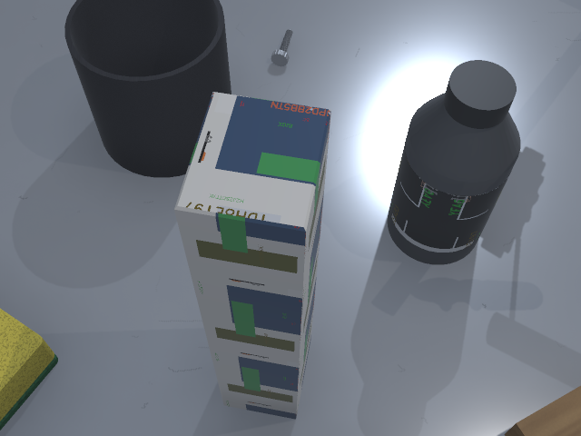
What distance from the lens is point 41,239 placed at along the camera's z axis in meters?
0.410

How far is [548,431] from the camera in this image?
1.092 ft

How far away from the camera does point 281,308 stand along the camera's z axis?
241 mm

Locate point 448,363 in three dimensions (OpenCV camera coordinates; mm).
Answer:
(84, 78, 372)

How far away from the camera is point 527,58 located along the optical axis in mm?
489

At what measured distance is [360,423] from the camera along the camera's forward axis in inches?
13.98

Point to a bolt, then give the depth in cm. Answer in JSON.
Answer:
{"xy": [281, 54], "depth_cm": 47.4}

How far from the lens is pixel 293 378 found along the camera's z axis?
11.86 inches

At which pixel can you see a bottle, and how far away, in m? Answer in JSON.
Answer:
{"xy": [455, 164], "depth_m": 0.328}

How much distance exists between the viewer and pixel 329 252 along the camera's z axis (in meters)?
0.407

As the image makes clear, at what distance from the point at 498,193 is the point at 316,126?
0.575 feet

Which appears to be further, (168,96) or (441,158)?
(168,96)

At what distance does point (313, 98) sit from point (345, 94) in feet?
0.072

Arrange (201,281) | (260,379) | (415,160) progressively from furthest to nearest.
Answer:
(415,160) > (260,379) > (201,281)

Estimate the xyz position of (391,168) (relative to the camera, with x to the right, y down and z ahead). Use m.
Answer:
(0.064, -0.031, 0.439)

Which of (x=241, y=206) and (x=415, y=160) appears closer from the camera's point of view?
(x=241, y=206)

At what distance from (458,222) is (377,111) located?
12.8 centimetres

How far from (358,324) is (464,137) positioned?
0.122 metres

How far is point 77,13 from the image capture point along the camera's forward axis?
389mm
